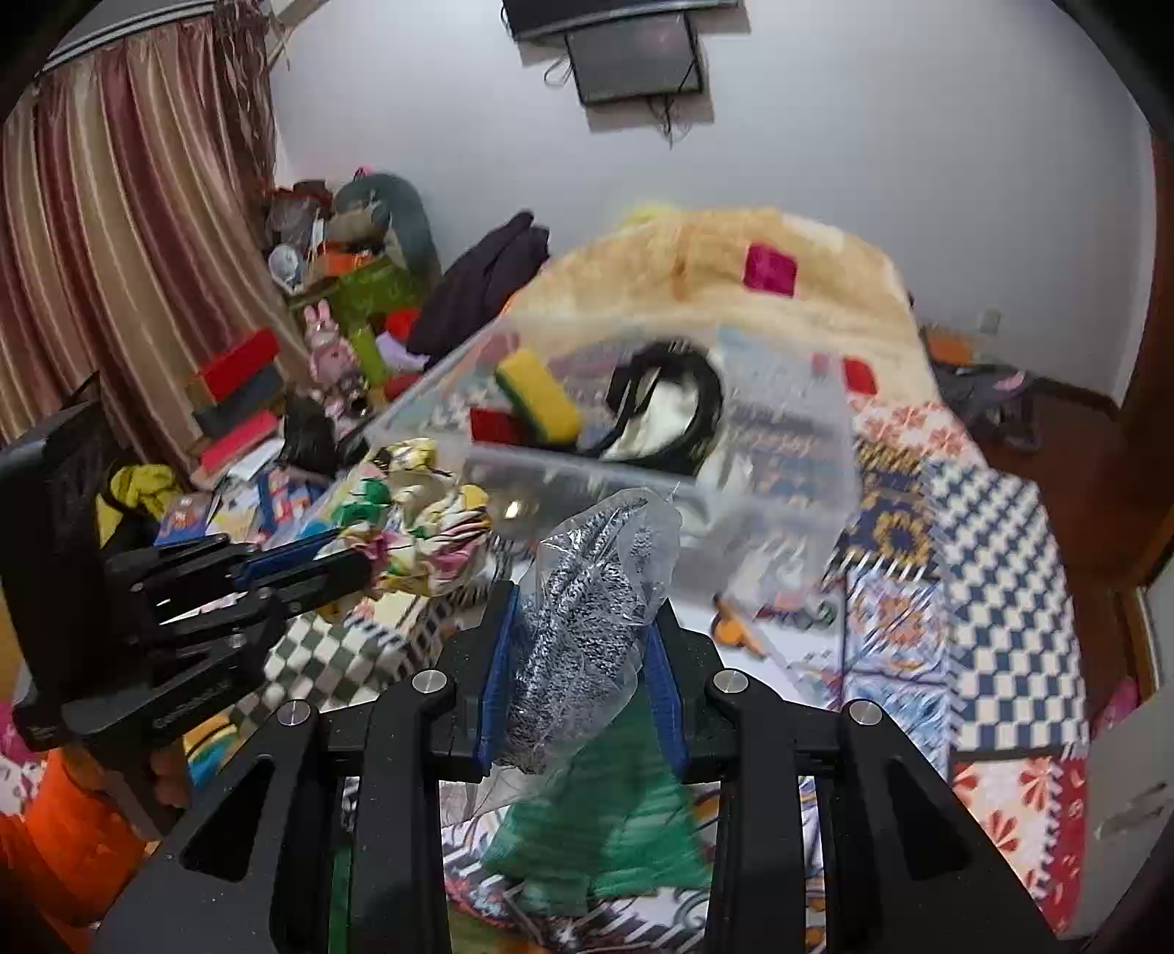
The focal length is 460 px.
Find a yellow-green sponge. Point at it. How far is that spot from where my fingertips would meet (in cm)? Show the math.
Where the fingertips would meet: pixel (578, 611), depth ≈ 12.9 cm
Yellow-green sponge: pixel (532, 389), depth ≈ 27.6 cm
Forward = object depth - fingertip depth = 27.6 - 12.9 = 14.7 cm
Right of the fingertips ≈ -2.7 cm
Down from the fingertips ≈ -9.7 cm
Distance = sqrt(forward^2 + right^2 + down^2) = sqrt(14.7^2 + (-2.7)^2 + (-9.7)^2) = 17.8 cm
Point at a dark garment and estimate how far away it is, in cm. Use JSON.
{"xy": [475, 289], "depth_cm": 84.7}
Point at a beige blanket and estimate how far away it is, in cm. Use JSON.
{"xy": [674, 269], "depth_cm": 66.6}
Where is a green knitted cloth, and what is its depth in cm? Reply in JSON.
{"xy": [609, 829], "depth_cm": 12.4}
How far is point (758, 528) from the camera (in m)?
0.179
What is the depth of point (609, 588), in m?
0.107
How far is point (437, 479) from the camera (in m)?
0.187
